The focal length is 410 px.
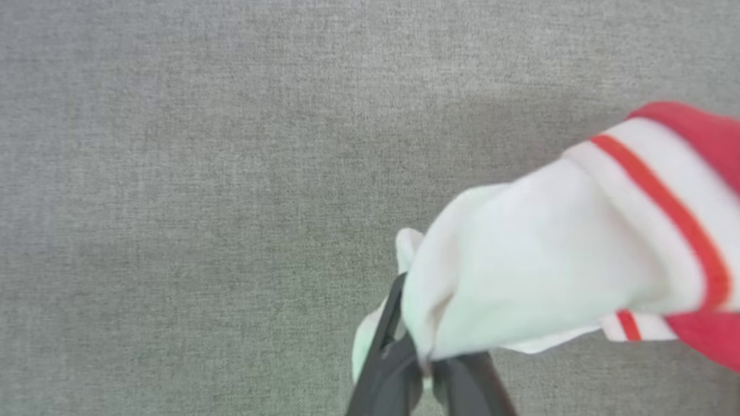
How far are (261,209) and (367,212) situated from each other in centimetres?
4.4

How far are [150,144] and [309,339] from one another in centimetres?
10.6

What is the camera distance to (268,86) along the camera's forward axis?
0.189m

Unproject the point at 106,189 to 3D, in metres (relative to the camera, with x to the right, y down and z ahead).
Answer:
(-0.109, -0.008, 0.185)

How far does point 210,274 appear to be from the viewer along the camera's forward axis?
179mm

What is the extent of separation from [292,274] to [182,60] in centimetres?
10.5

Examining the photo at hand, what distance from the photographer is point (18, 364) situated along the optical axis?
175mm

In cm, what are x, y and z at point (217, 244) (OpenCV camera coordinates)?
(-6.3, 1.5, 18.1)

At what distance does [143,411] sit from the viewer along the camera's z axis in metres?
0.170

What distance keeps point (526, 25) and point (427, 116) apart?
6.9 centimetres

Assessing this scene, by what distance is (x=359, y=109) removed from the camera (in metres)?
0.189

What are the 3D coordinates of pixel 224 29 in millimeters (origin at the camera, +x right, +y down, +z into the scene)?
(-64, -79, 193)

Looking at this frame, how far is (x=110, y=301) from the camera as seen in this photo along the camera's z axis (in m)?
0.178

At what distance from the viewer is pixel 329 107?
188 millimetres

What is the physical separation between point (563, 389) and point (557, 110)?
127 mm

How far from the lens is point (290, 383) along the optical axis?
0.555 feet

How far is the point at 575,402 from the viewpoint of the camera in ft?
0.535

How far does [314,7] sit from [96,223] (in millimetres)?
132
